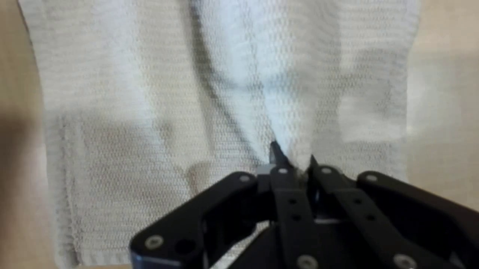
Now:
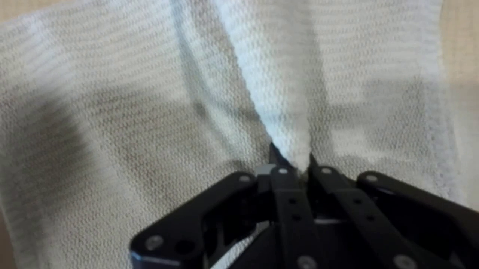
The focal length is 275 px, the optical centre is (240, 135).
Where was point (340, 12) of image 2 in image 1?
out of view
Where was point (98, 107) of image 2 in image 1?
out of view
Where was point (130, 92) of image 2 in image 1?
out of view
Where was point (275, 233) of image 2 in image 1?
on the gripper
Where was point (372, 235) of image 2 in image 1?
on the gripper
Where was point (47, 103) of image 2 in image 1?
out of view
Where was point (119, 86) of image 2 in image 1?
out of view
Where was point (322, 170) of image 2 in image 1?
on the gripper
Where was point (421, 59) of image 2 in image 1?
out of view
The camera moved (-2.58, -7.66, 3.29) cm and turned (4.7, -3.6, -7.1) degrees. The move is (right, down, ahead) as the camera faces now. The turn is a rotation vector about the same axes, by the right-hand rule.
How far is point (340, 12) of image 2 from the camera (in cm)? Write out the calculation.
Same point in image 1: out of view, so can't triangulate
Estimated depth ≈ 16.3 cm
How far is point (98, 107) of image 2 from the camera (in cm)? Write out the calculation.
Same point in image 1: out of view, so can't triangulate
Estimated depth ≈ 15.4 cm
